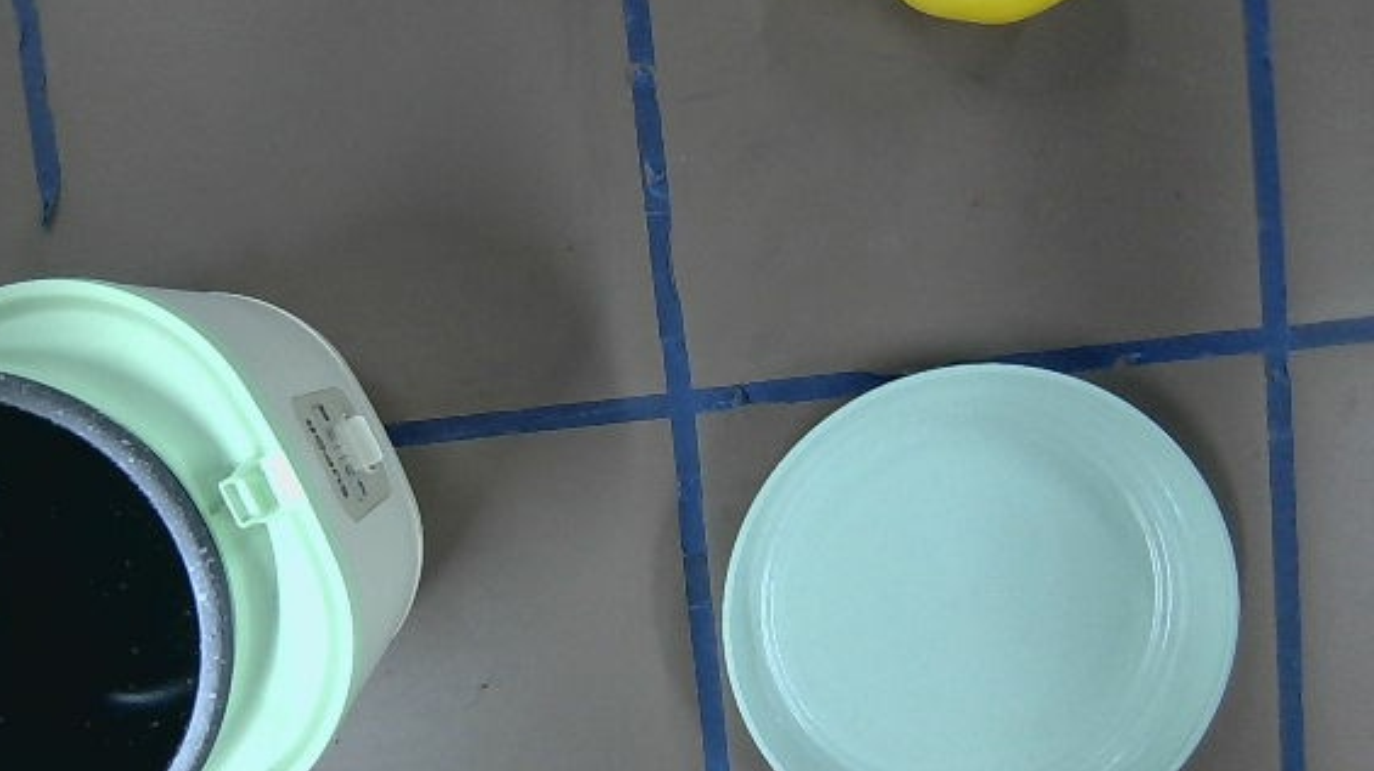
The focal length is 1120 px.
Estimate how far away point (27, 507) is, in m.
0.402
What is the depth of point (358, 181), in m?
0.453
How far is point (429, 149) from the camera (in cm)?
45.1
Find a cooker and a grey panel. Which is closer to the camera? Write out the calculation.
Cooker: at (86, 618), depth ≈ 40.9 cm
Grey panel: at (334, 456), depth ≈ 34.6 cm
Depths: 34.6 < 40.9
Answer: grey panel
